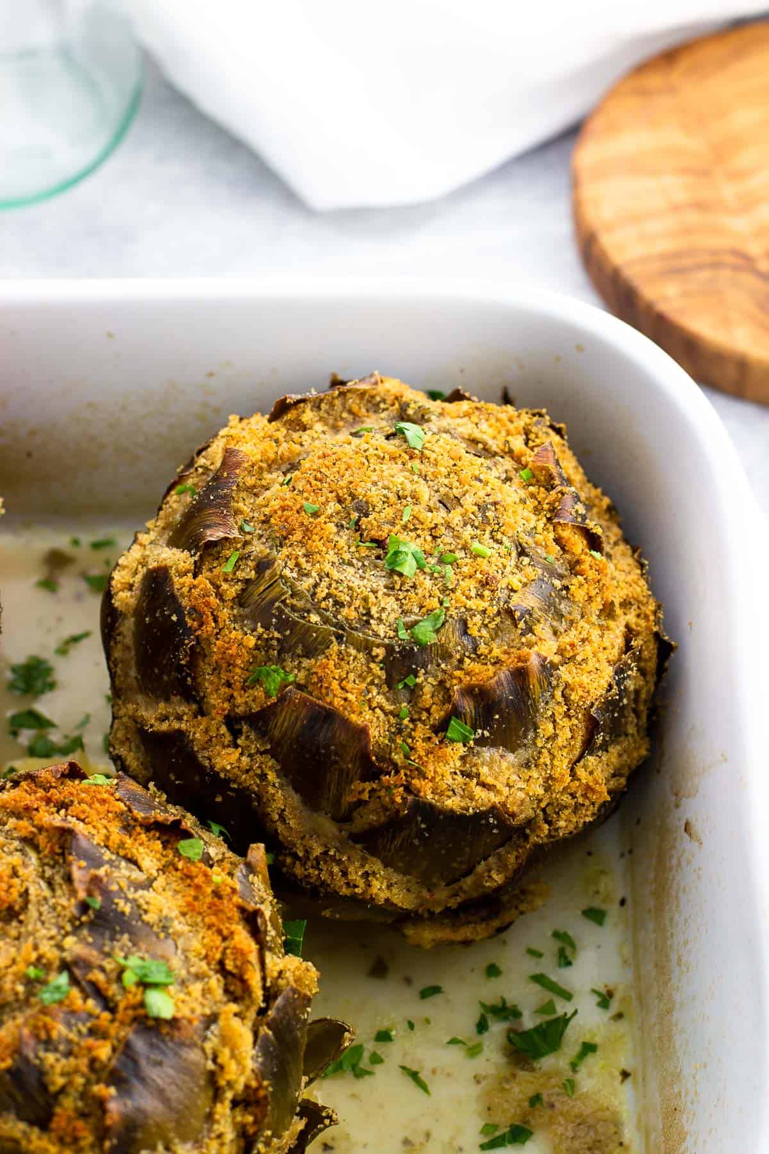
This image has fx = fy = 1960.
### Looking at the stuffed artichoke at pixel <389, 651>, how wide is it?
10.4 cm

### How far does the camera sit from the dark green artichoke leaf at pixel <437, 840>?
37.0 cm

